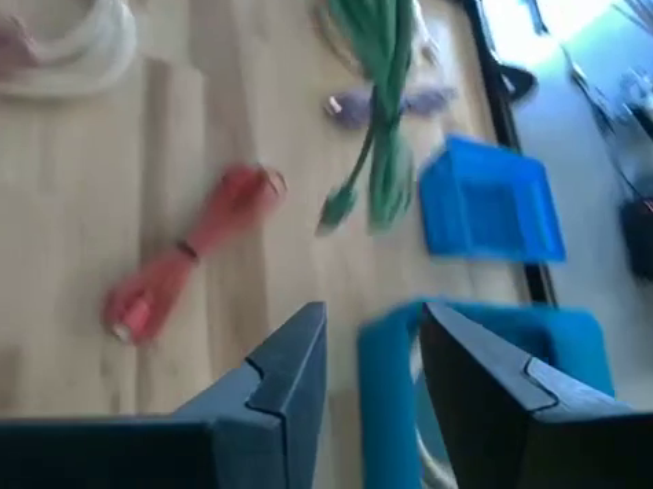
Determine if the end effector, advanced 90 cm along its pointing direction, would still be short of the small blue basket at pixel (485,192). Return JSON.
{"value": false}
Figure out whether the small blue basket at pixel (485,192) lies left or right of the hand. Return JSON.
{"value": "right"}
